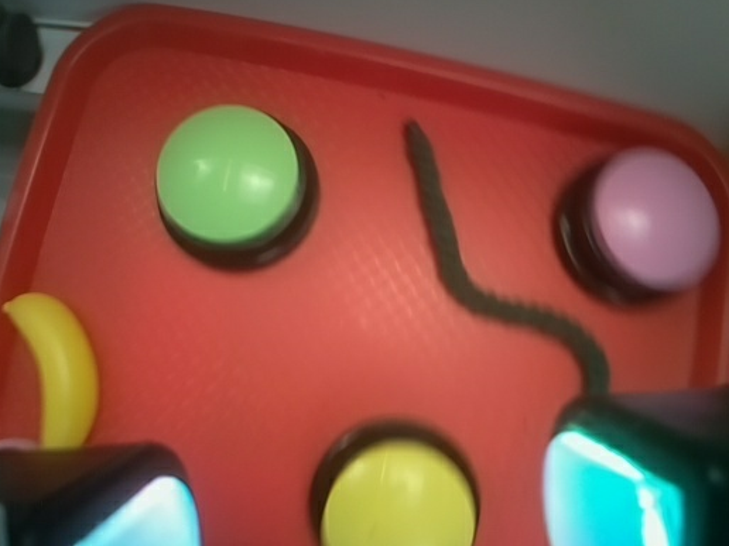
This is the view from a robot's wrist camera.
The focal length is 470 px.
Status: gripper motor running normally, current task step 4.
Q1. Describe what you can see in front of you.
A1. I'm looking down at a red tray holding three domed buttons with green, pink and yellow tops. A toy banana lies on the left, and a dark, snake-like strip winds across the tray. My gripper's fingers show at the bottom corners of the view.

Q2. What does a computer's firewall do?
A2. It filters network traffic to block unwanted connections.

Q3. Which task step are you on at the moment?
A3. Step 4

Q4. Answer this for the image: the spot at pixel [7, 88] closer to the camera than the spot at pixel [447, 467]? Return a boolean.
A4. false

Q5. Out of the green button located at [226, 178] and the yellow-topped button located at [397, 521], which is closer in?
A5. the yellow-topped button

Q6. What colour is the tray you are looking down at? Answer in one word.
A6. Red

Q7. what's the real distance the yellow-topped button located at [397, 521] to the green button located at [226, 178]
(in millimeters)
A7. approximately 182 millimetres

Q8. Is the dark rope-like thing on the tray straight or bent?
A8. It is bent into a wavy shape.

